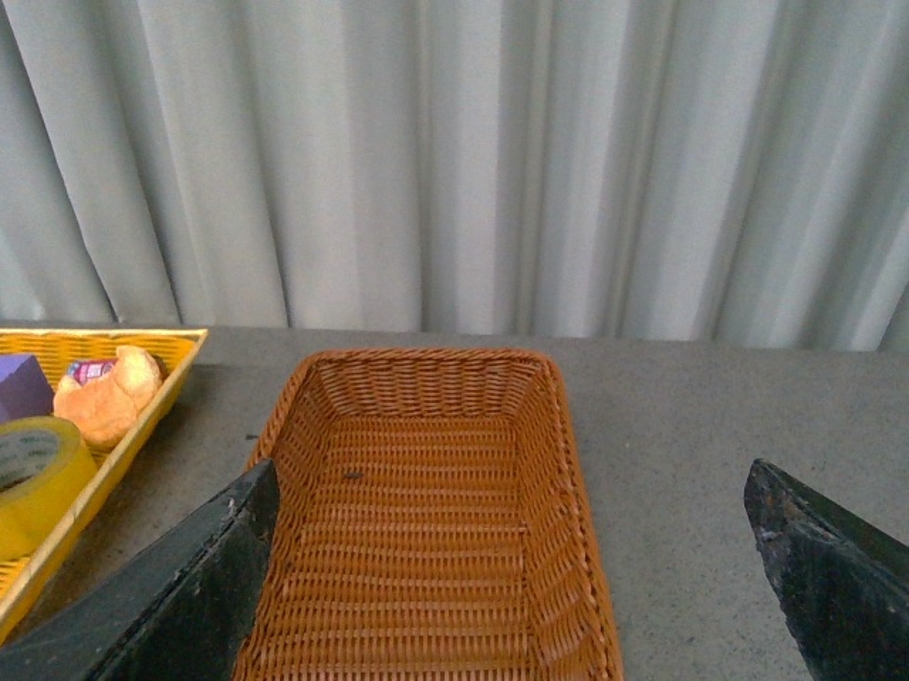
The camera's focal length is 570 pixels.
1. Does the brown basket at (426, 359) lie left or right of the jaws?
Left, as far as I can tell.
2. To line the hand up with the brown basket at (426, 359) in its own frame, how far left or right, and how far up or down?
Move the gripper 1.4 inches to the left and 8.2 inches down.
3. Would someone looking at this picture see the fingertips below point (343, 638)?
No.
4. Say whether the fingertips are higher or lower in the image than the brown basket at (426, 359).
The fingertips are lower in the image.
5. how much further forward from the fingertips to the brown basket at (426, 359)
Roughly 15.0 inches.
